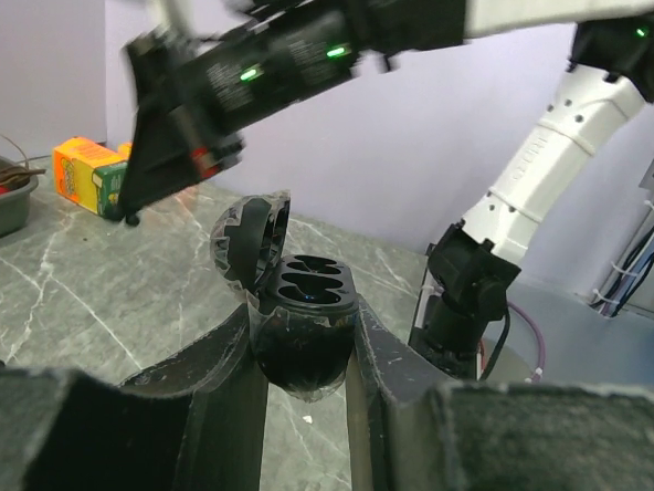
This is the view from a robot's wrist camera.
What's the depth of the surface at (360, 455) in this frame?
Roughly 2.8 in
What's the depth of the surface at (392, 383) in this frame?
Roughly 2.9 in
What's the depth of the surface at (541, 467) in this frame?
Roughly 1.2 in
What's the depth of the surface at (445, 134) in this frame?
Roughly 28.1 in
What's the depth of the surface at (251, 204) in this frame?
Roughly 3.9 in
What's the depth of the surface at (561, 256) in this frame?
Roughly 29.1 in
